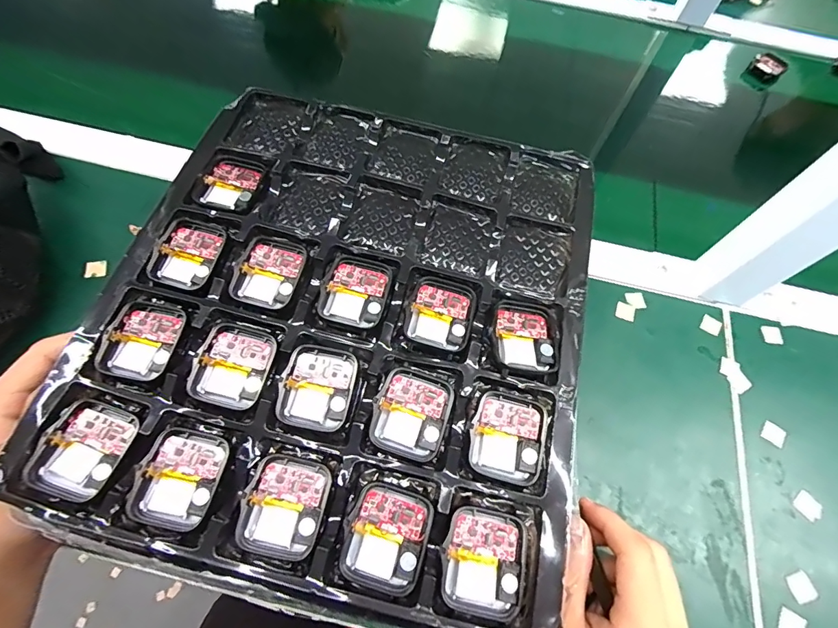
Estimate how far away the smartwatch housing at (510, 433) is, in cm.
21.1
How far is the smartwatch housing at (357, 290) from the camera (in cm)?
24.0
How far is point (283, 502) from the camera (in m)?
0.191
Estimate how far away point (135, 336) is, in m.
0.217
